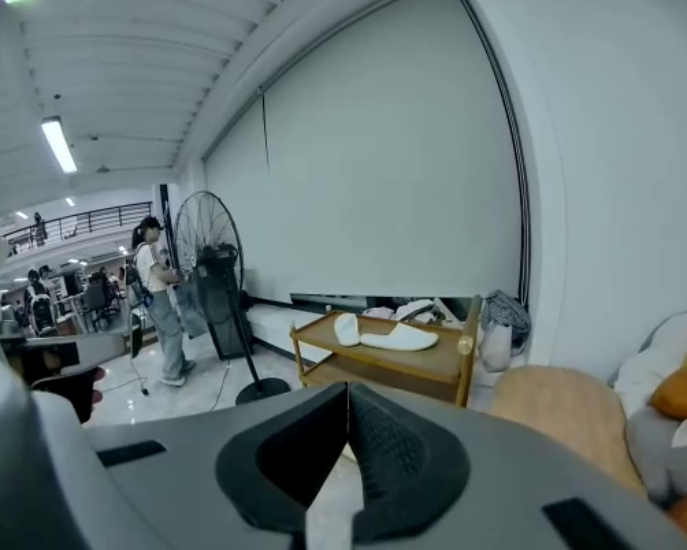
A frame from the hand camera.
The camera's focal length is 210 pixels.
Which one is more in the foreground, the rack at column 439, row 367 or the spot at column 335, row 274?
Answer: rack at column 439, row 367
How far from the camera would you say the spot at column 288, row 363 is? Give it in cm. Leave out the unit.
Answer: 176
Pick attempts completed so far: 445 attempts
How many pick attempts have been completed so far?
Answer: 445 attempts
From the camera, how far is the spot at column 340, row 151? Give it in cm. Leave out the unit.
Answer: 121
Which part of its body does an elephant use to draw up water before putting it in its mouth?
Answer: An elephant uses its trunk to draw up water.
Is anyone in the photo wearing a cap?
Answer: Yes, a standing person is.
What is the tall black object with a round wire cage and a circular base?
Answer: It is a pedestal fan.
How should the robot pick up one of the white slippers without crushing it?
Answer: Grip it gently by one edge.
